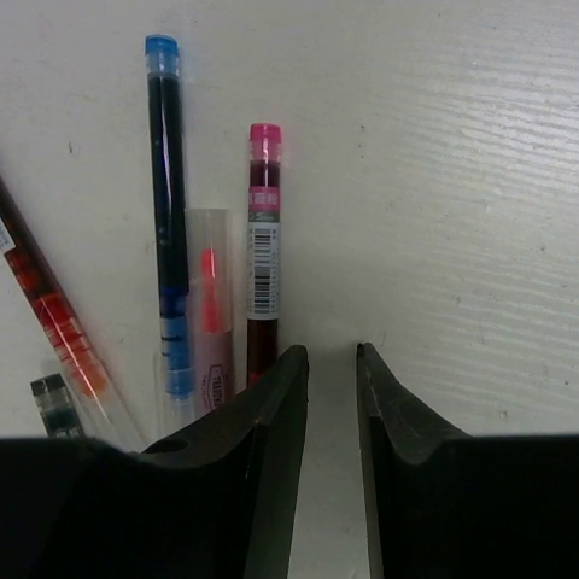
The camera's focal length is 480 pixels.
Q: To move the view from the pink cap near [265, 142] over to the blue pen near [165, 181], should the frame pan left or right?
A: left
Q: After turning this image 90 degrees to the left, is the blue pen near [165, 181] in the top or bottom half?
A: bottom
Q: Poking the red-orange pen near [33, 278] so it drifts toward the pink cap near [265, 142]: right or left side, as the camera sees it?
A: left
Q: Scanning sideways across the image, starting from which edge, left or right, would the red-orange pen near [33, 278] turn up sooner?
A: left
